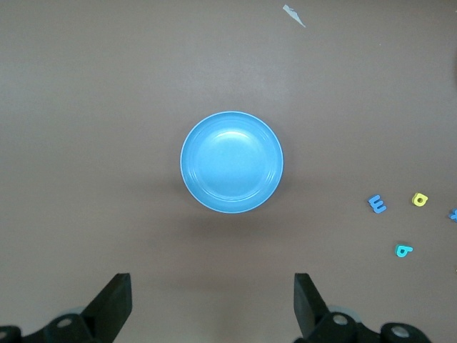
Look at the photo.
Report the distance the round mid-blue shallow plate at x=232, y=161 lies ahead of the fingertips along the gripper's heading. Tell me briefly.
It's 39 centimeters.

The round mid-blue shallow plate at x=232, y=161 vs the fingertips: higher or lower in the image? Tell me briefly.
In the image, the round mid-blue shallow plate at x=232, y=161 appears higher than the fingertips.

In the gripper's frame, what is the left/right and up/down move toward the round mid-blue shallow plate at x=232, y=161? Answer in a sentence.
It's 1 centimeter right and 5 centimeters up in the gripper's frame.

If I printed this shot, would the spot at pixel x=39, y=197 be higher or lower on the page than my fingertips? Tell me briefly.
The spot at pixel x=39, y=197 is higher in the shot.

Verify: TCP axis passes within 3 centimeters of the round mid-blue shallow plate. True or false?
false

